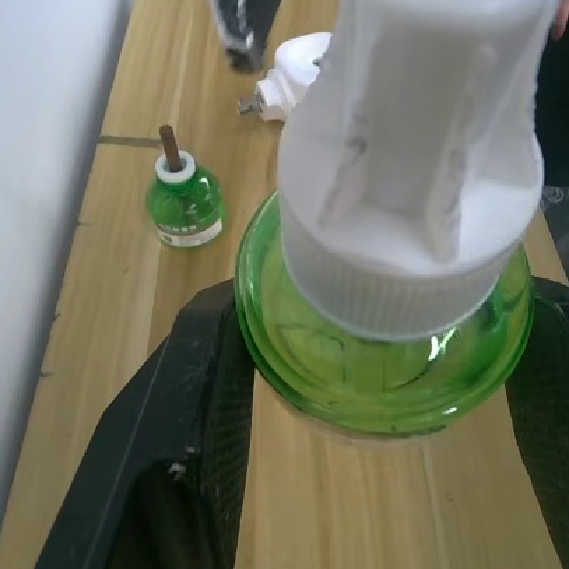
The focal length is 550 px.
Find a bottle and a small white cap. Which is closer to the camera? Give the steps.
Bottle: pixel (185, 202), depth ≈ 30.8 cm
Small white cap: pixel (372, 186), depth ≈ 5.5 cm
Compare the depths: 5.5 < 30.8
Closer to the camera: small white cap
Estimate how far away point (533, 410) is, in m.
0.08
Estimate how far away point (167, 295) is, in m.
0.31
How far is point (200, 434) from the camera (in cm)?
6.0
